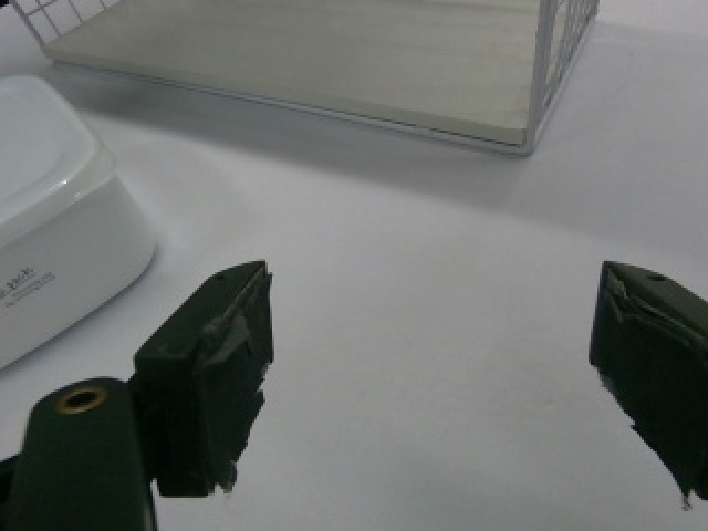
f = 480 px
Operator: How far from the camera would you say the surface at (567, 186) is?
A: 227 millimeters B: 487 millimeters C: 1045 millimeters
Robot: A
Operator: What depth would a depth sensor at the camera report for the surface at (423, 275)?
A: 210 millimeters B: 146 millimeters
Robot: A
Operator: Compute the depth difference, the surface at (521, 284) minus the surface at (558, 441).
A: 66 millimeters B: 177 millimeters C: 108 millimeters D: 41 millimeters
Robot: D
